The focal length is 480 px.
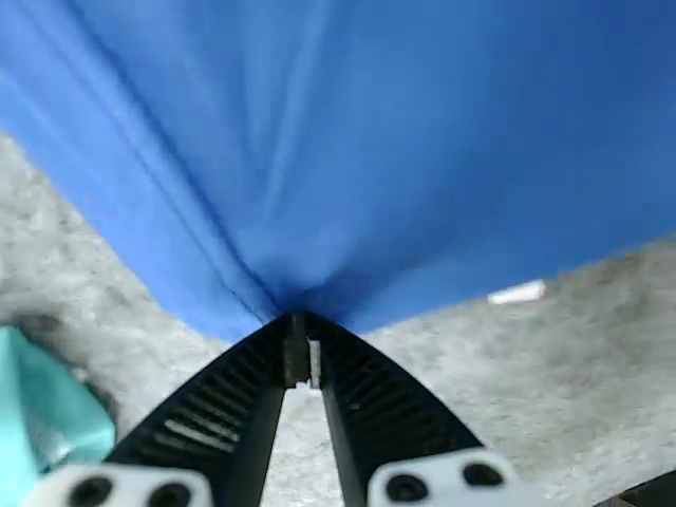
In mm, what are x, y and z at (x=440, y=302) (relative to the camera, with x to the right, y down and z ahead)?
(35, 17, 146)

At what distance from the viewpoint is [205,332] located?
14.0cm

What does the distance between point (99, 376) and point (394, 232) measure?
97 millimetres

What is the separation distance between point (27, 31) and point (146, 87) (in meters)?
0.021

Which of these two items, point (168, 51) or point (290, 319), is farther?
point (290, 319)

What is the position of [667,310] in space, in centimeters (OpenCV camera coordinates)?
(11.7, 2.1, 16.5)

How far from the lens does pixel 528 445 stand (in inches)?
8.51

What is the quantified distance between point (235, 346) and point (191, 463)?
35 mm

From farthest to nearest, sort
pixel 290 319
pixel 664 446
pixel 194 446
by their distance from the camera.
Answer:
pixel 664 446, pixel 290 319, pixel 194 446

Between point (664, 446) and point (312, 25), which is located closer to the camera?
point (312, 25)

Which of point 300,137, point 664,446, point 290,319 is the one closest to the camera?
point 300,137

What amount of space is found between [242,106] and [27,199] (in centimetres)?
5.1

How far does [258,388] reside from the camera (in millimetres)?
100

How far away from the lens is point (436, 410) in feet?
0.301

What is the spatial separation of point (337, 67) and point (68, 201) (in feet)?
0.215

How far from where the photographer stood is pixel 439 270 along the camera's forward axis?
13.8cm

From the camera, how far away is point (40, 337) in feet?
0.428

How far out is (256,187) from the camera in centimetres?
11.2

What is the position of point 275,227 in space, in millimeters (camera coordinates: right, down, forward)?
(-12, -5, 120)

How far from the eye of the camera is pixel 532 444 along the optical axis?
0.216 m

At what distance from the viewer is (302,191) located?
0.376 ft

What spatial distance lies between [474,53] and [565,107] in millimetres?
27
